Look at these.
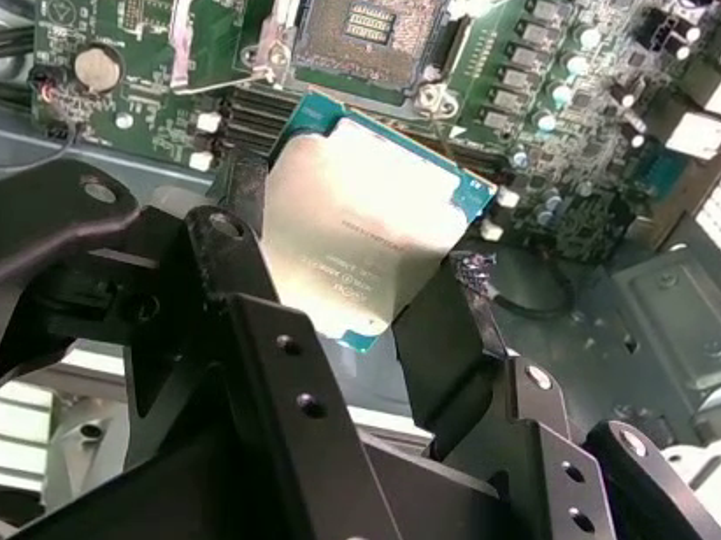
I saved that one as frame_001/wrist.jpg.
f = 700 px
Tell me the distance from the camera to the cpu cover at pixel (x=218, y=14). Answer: Approximately 11.7 inches.
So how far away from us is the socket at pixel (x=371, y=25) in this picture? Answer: Approximately 11.9 inches.
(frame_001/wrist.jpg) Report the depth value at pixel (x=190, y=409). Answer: Approximately 3.5 inches.
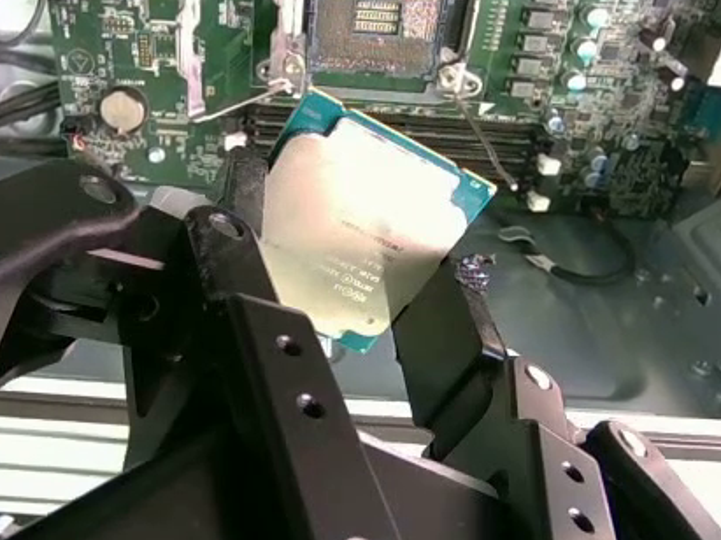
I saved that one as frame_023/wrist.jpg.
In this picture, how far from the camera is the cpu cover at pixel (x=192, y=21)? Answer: Approximately 9.9 inches.
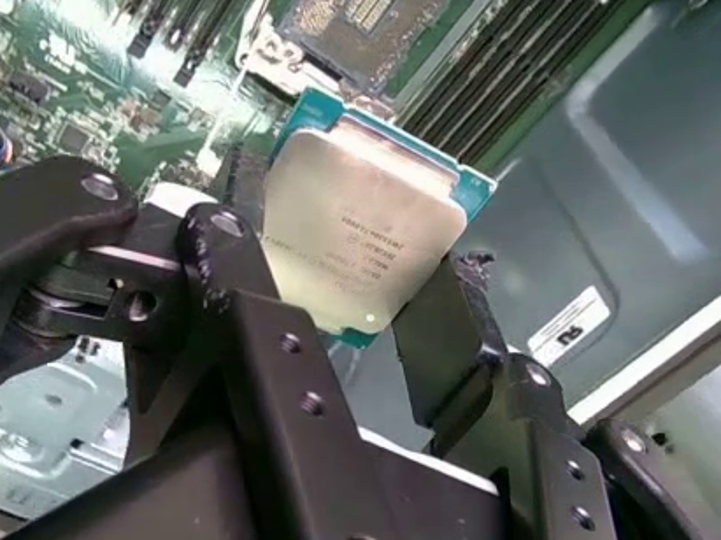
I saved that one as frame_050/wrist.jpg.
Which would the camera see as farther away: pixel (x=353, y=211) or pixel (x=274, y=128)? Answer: Pixel (x=274, y=128).
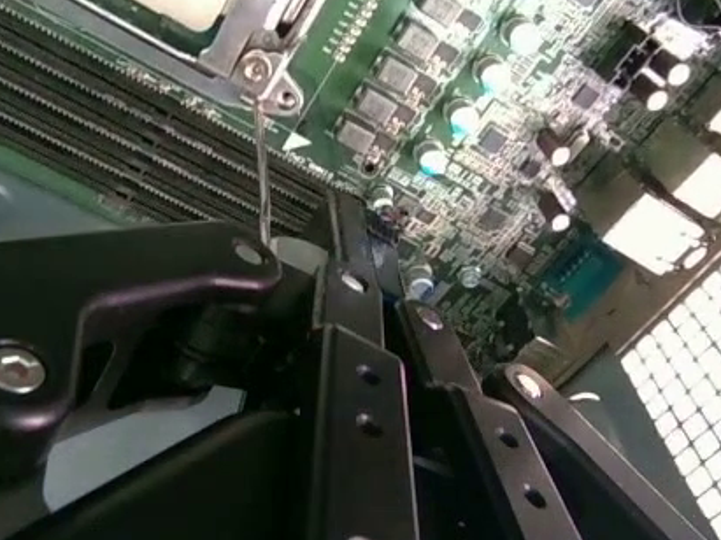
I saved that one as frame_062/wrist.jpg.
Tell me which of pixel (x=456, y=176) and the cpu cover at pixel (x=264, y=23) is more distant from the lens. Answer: Pixel (x=456, y=176).
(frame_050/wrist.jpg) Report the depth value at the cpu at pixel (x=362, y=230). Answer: Approximately 5.7 inches.
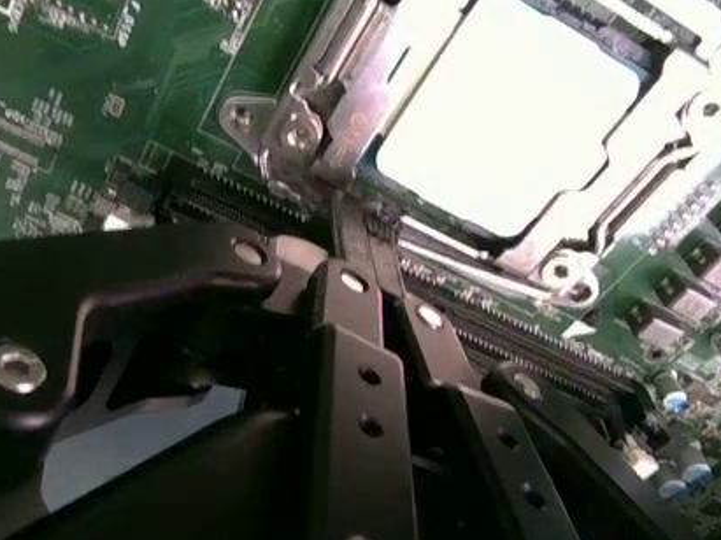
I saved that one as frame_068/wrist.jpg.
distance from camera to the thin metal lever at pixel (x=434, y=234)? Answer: Approximately 6.4 inches.
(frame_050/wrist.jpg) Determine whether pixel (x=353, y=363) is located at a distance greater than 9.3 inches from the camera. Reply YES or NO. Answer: YES.
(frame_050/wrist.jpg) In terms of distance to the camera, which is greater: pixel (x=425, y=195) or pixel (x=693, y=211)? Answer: Pixel (x=693, y=211).
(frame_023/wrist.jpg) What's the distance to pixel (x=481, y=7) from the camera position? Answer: Approximately 11.9 inches.
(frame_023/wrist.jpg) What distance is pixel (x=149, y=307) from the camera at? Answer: Approximately 4.2 inches.
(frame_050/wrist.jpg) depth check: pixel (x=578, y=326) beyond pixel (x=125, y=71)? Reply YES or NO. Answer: NO.
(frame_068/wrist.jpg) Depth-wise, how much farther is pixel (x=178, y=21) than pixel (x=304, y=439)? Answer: Approximately 2.3 inches.
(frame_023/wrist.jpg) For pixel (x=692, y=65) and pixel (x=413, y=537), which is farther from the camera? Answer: Pixel (x=692, y=65).
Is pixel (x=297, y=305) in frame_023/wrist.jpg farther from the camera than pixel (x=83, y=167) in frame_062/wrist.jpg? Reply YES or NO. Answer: NO.
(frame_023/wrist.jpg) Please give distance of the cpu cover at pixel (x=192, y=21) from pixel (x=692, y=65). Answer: Approximately 8.5 inches.
